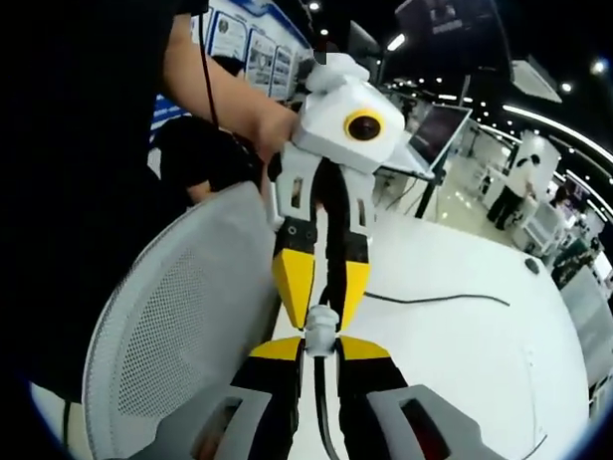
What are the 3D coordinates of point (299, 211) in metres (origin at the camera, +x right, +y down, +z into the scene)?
(-0.005, -0.012, 0.143)

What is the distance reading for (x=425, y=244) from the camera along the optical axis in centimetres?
50.5

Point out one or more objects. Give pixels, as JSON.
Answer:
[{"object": "cable", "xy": [321, 411]}]

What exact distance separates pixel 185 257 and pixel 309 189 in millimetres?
167

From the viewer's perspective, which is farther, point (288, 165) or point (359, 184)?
point (359, 184)

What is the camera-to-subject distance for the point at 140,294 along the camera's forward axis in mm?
151

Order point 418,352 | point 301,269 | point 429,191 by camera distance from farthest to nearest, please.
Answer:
1. point 429,191
2. point 418,352
3. point 301,269

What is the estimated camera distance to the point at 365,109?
0.386ft

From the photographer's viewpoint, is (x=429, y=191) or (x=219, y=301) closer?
(x=219, y=301)

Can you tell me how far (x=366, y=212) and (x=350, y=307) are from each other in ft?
0.253

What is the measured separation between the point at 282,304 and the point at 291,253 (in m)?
0.219

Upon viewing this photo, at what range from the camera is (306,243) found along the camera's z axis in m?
0.138

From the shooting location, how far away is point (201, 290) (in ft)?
0.738

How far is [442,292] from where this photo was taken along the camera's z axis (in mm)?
374

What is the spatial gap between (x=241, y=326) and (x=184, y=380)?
11.9 centimetres

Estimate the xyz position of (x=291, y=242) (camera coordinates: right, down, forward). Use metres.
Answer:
(-0.010, 0.008, 0.135)

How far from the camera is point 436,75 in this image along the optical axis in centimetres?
334.1

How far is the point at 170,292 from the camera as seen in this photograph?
7.37 inches
